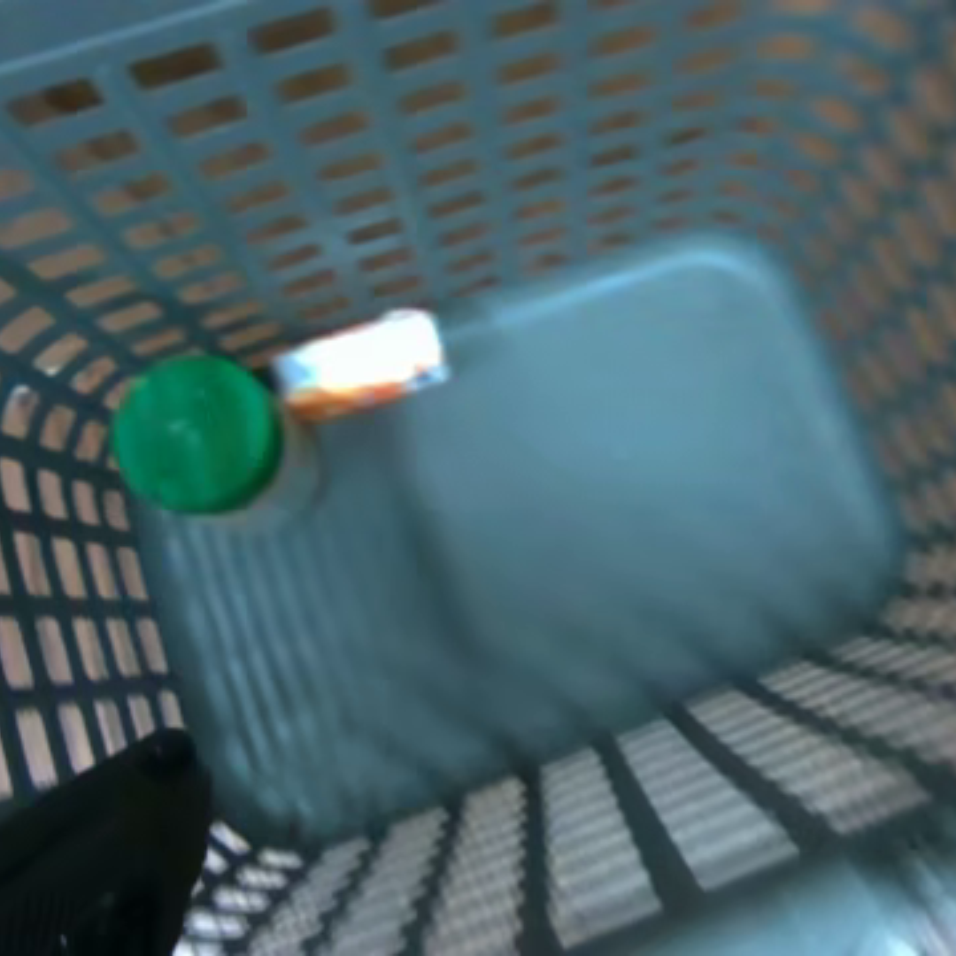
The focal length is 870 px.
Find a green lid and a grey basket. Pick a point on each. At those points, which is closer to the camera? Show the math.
Green lid: at (200, 415), depth ≈ 35.8 cm
Grey basket: at (88, 187), depth ≈ 28.5 cm
Comparison: 28.5 < 35.8
Answer: grey basket
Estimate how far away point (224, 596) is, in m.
0.423
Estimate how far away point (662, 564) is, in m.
0.436
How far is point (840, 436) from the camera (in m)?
0.446
